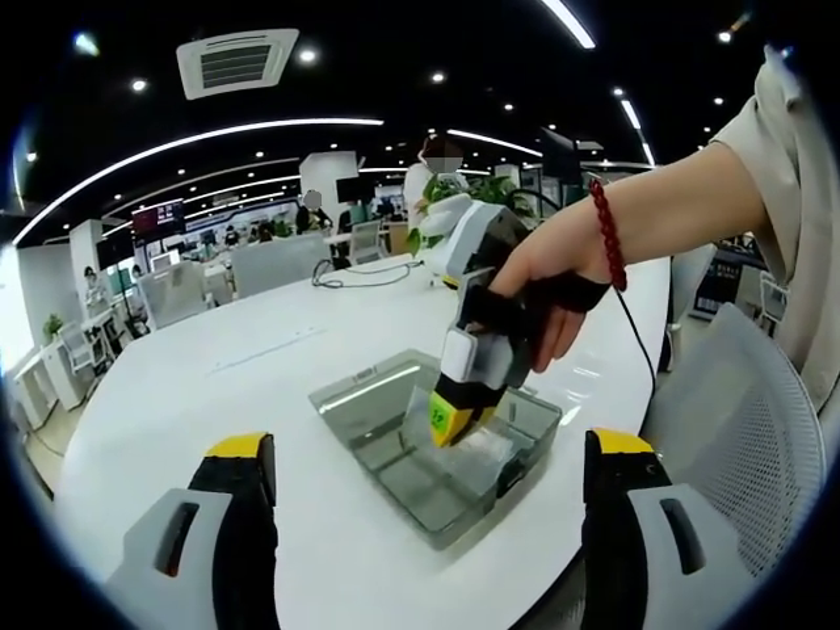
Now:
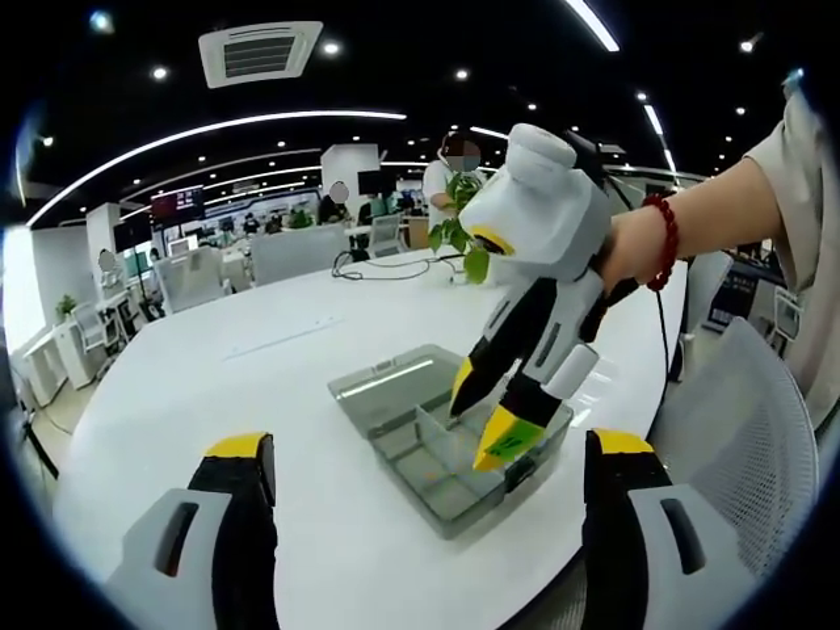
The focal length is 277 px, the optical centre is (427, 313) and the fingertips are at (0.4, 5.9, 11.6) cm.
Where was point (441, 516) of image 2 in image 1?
[428, 527]
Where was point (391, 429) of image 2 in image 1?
[374, 439]
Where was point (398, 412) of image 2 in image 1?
[380, 421]
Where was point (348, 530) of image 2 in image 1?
[336, 545]
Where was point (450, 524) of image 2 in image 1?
[439, 535]
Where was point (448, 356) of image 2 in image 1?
[429, 360]
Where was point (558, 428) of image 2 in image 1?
[547, 428]
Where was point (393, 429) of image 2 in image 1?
[375, 439]
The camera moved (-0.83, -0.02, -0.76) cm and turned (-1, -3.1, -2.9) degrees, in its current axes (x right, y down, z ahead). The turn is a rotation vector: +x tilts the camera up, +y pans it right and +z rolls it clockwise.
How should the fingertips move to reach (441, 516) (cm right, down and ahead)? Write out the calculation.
Match in image 1: (428, 527)
Lens distortion: too large to triangulate
Depth ≈ 14.6 cm
Right of the camera ≈ 1.0 cm
Down from the camera ≈ 13.3 cm
Offset = (right, down, depth) - fingertips = (1.0, 13.3, 14.6) - (0.4, 5.9, 11.6) = (0.6, 7.4, 3.0) cm
Would the fingertips close on that exact spot? no
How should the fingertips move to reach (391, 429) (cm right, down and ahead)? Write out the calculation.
Match in image 1: (374, 439)
Lens distortion: small
With the camera's turn undone = (374, 439) rotated by (1, 3.1, 2.9) degrees = (384, 430)
Disparity in x = 384 - 391 = -7 px, too small to triangulate
Depth ≈ 24.6 cm
Right of the camera ≈ -3.4 cm
Down from the camera ≈ 11.1 cm
Offset = (right, down, depth) - fingertips = (-3.4, 11.1, 24.6) - (0.4, 5.9, 11.6) = (-3.8, 5.2, 13.0) cm
Would the fingertips close on that exact spot? no
